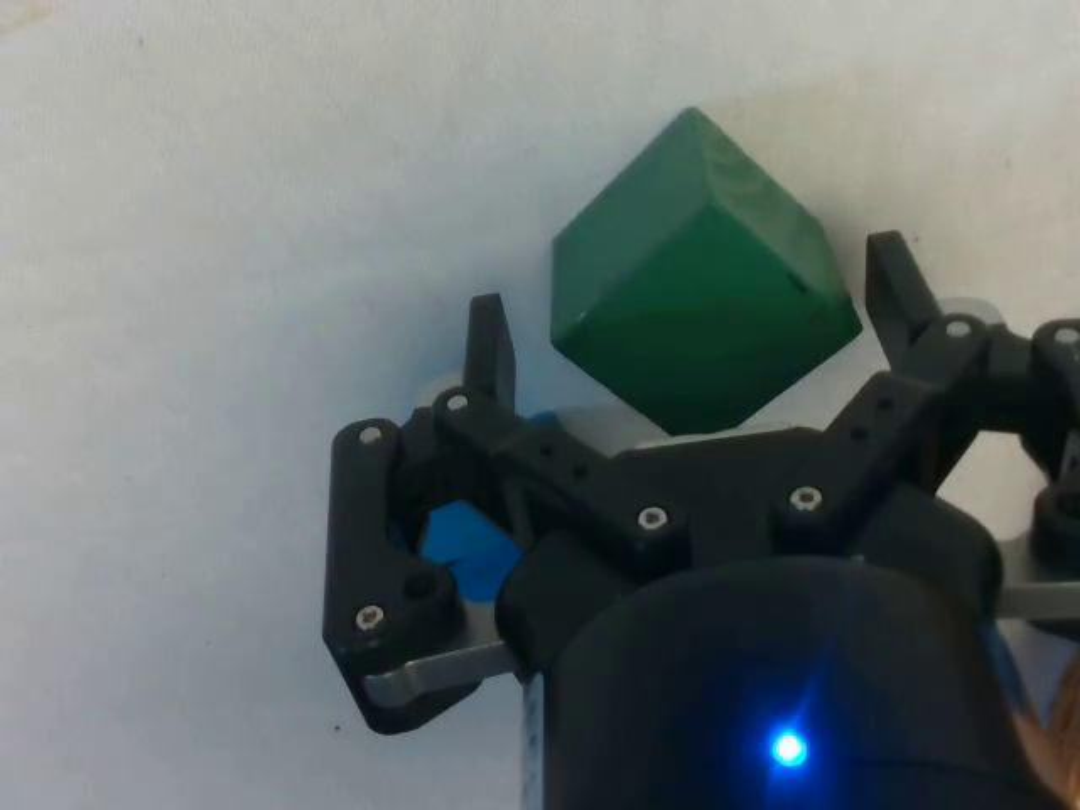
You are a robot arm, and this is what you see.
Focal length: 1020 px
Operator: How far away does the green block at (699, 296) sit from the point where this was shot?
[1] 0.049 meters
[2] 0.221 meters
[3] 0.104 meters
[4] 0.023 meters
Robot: 2
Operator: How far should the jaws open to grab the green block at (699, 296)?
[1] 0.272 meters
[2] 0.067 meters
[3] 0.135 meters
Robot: 2
